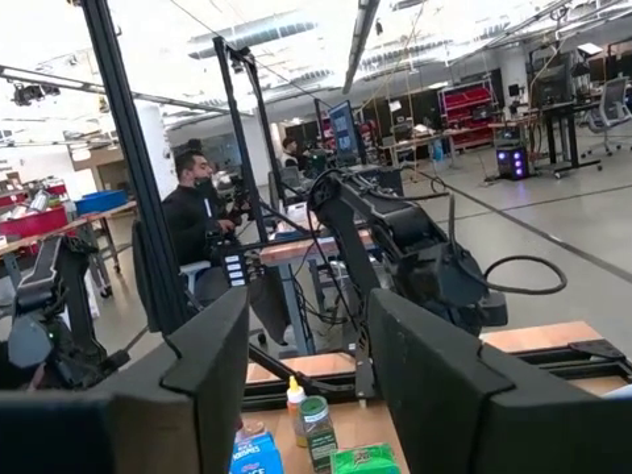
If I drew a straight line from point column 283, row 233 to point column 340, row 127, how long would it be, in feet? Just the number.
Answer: 4.6
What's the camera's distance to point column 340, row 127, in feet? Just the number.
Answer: 11.0
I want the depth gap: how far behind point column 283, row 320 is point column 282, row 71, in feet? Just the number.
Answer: 8.8
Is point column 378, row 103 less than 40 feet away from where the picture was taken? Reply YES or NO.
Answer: YES
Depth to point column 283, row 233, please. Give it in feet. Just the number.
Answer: 7.5
